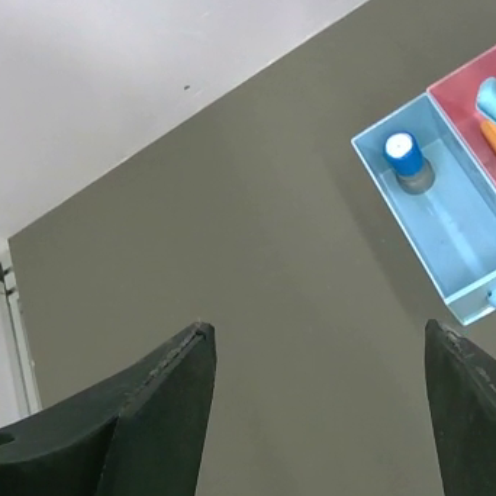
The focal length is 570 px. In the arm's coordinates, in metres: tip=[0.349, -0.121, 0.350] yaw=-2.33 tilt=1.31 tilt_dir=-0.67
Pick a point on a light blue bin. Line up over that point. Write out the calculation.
Light blue bin: pixel (477, 254)
Where the gripper would land: (466, 456)
Offset right in the image ≈ 0.028 m
Offset up in the image ≈ 0.160 m
Image right, in the arm's axes = (cos(yaw), sin(yaw)) = (cos(-2.33), sin(-2.33)) = (-0.688, -0.725)
Image up, in the arm's axes = (-sin(yaw), cos(yaw)) = (0.725, -0.688)
Move = offset right · image right + offset up · image up = 0.028 · (-0.688, -0.725) + 0.160 · (0.725, -0.688) = (0.097, -0.130) m
New position = tip + move = (0.349, -0.121) + (0.097, -0.130) = (0.446, -0.251) m
Length of the move = √(0.097² + (-0.130)²) = 0.162 m
Lined up before the move (within 0.02 m)? 0.162 ≥ 0.02, so no
